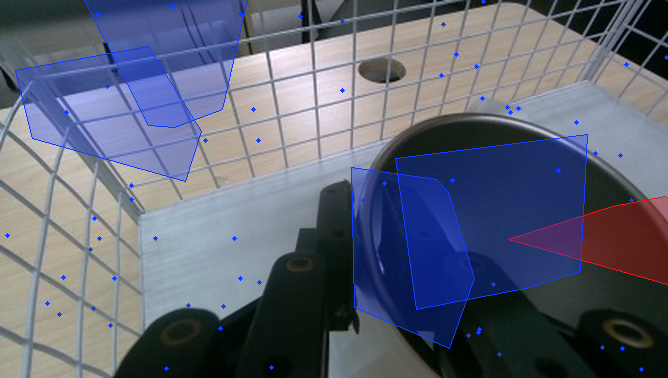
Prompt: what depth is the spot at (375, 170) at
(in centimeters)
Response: Around 11.1 centimeters

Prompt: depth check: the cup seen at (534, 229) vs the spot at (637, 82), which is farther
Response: The spot at (637, 82)

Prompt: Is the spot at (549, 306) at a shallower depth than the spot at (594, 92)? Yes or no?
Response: Yes

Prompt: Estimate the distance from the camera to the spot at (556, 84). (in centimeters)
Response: Around 31.9 centimeters

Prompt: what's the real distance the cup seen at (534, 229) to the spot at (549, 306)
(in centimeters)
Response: Around 3.5 centimeters

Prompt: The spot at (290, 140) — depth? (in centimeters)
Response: Around 28.1 centimeters

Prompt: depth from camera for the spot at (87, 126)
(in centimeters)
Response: Around 30.0 centimeters

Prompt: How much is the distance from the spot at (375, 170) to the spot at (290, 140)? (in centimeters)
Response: Around 18.0 centimeters

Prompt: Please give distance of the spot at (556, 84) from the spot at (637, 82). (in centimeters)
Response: Around 8.4 centimeters

